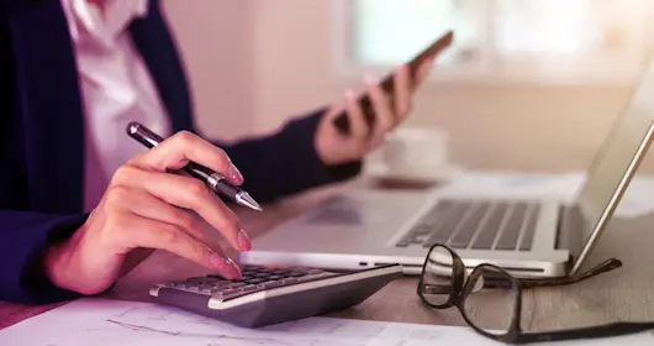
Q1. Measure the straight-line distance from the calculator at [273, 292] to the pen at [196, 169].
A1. 11.9 centimetres

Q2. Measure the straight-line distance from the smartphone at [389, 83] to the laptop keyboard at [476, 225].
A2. 24.4 centimetres

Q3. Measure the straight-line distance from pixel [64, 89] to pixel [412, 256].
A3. 35.0 centimetres

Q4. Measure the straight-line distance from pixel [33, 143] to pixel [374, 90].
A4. 37.0 centimetres

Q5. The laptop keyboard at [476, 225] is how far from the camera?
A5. 111.5 centimetres

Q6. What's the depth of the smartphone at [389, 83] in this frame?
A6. 130.8 centimetres

